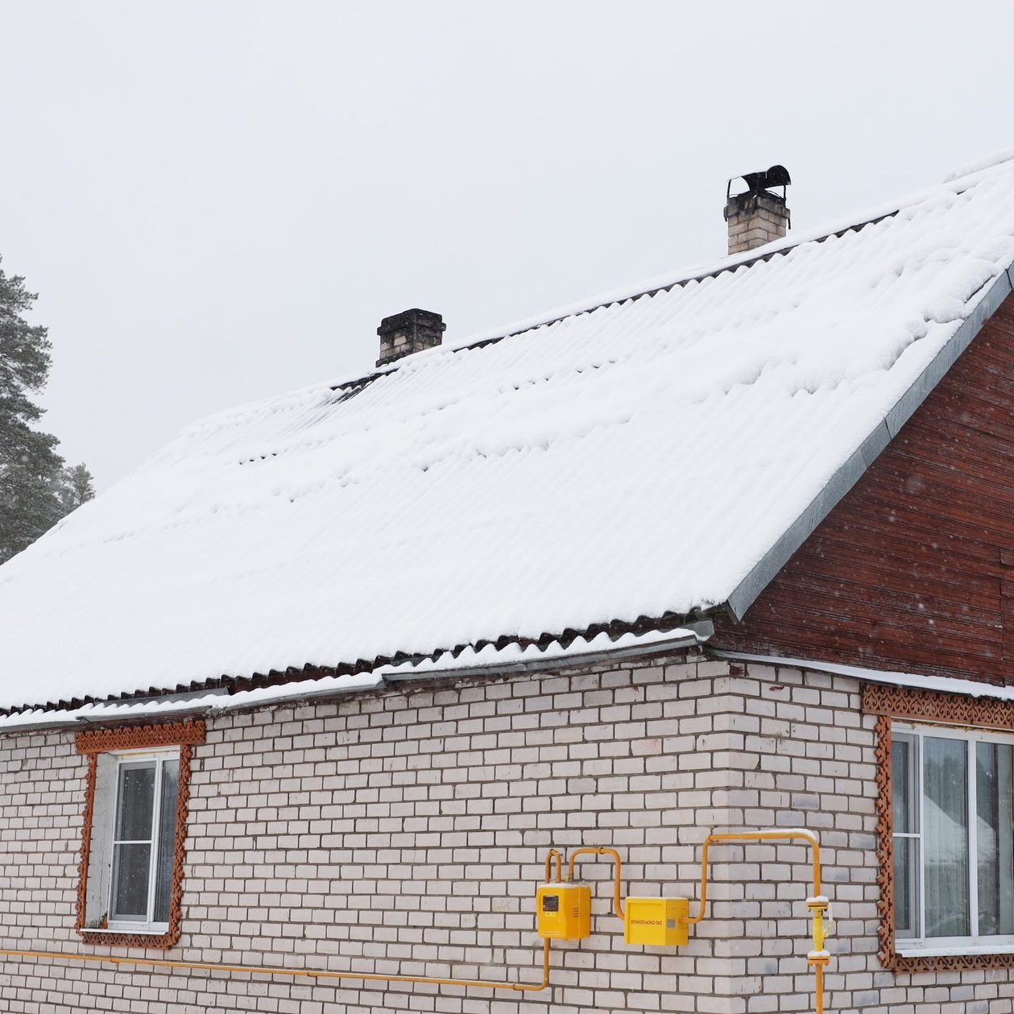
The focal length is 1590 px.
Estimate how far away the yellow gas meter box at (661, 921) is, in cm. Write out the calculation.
Endpoints: (624, 921), (690, 921)
Physical size ≈ 32.6 cm
Size in pixels = 690 - 624 = 66 px
Distance from the camera = focal length · physical size / size in pixels = 1590 · 32.6 / 66 = 785.4 cm
